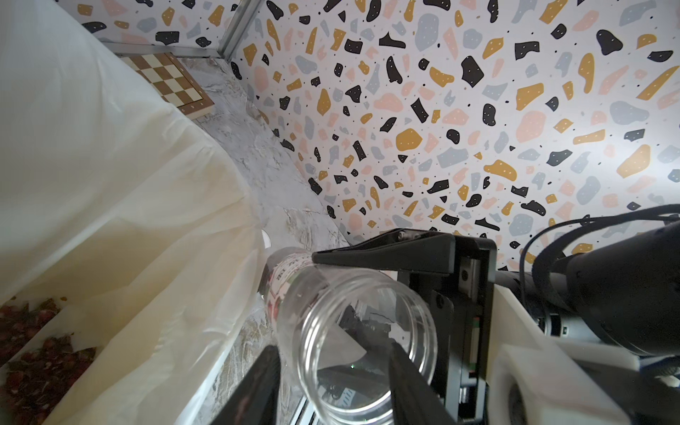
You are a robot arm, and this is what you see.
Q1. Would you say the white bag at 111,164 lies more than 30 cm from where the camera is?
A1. no

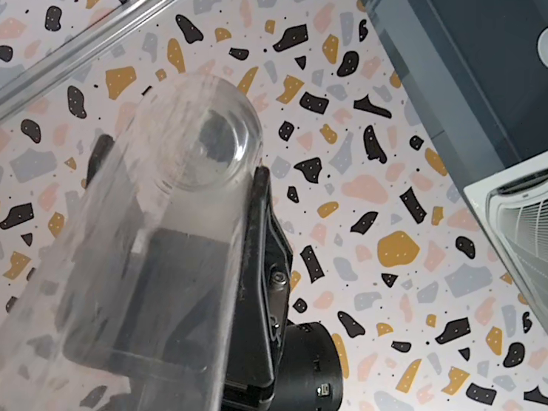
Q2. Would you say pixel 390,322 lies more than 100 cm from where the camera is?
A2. no

